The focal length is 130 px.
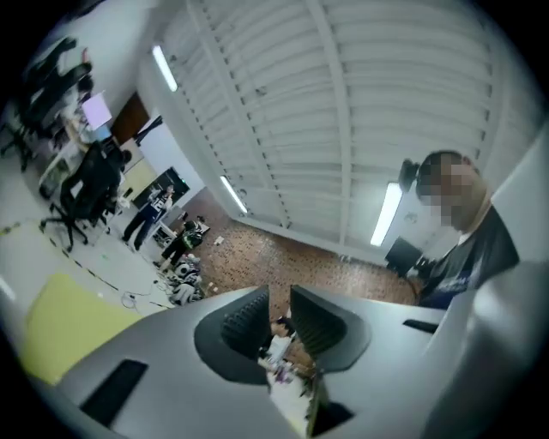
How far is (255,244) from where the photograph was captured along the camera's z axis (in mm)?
3523

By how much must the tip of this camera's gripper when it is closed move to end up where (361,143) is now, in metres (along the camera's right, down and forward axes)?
(1.040, -1.012, 1.214)

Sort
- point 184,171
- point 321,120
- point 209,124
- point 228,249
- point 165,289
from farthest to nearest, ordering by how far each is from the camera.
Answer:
point 184,171 > point 228,249 > point 209,124 > point 165,289 > point 321,120

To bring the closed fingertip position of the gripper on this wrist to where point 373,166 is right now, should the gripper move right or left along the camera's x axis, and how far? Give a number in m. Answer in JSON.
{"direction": "right", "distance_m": 1.273}

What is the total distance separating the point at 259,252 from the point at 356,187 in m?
2.631

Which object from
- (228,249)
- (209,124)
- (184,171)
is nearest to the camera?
(209,124)

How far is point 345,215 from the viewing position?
211.8 centimetres

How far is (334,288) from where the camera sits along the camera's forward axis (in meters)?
2.191

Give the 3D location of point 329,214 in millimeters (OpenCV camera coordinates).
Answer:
(1083, -108, 2595)

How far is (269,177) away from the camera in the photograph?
2610 mm

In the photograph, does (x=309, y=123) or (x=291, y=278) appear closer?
(x=309, y=123)

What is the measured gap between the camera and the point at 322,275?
2431 millimetres

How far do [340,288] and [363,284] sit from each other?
436 mm

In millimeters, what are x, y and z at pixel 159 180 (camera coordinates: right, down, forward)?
(-6893, -2303, 5840)

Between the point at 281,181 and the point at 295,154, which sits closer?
the point at 295,154

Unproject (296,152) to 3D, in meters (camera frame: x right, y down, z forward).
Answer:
(0.297, -1.083, 1.924)

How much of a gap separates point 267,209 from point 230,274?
6.781 feet

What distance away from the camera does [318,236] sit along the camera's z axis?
308.6 centimetres

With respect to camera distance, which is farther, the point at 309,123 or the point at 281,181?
the point at 281,181

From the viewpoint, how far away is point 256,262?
10.236ft

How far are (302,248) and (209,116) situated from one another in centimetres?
363.0

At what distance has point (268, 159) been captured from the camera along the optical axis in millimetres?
2336

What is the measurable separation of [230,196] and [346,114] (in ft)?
12.757

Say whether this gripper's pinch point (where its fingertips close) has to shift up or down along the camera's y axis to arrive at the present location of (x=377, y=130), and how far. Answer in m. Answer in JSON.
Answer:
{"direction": "up", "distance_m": 1.088}

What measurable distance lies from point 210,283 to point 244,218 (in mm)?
2338

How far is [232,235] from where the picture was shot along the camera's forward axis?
4051mm

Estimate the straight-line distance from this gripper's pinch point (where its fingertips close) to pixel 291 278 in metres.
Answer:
2.774
